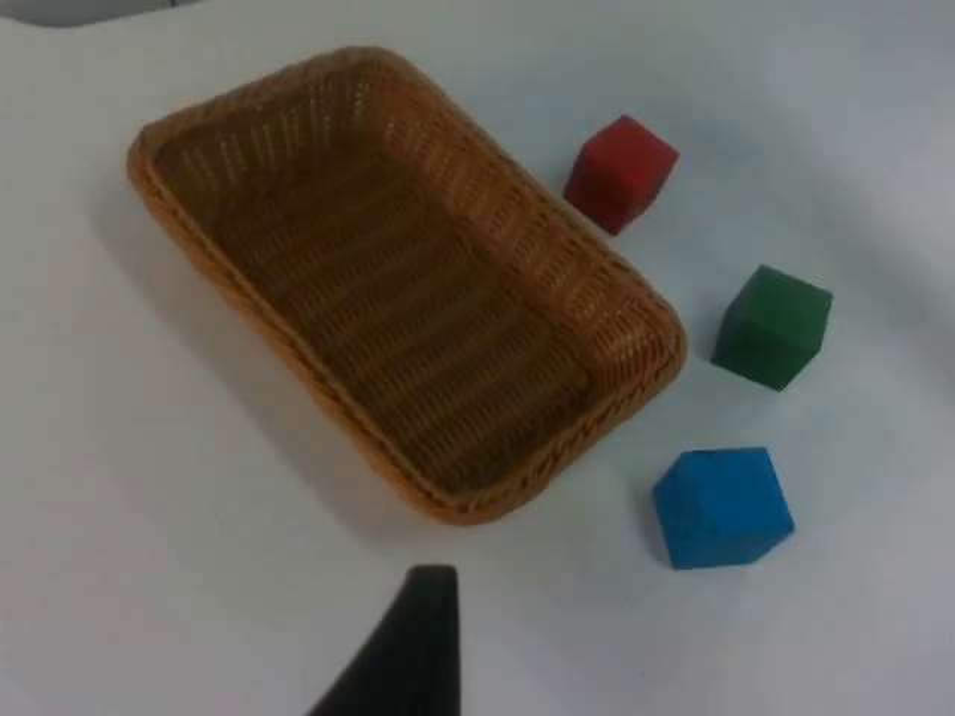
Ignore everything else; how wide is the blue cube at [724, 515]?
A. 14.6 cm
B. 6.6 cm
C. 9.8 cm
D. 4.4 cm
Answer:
B
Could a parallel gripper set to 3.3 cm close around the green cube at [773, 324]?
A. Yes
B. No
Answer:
B
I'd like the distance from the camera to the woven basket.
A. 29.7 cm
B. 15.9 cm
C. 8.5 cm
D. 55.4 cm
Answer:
D
